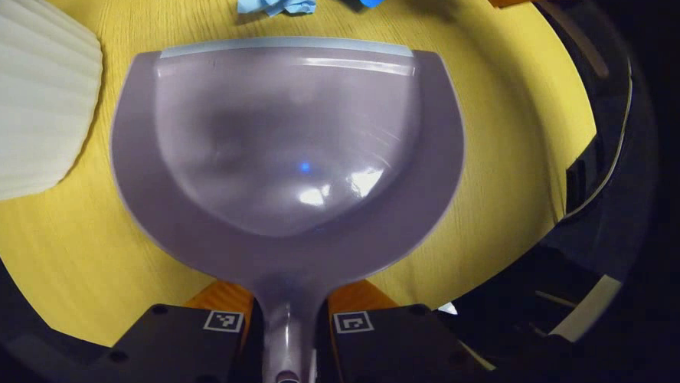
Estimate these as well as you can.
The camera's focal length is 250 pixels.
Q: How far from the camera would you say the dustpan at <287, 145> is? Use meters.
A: 0.164 meters or so.
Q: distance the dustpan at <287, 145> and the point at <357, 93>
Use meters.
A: About 0.066 meters.
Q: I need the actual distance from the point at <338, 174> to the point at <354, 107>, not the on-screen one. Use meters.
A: Estimated: 0.056 meters.
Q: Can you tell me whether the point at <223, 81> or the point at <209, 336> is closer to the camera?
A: The point at <209, 336>, I think.
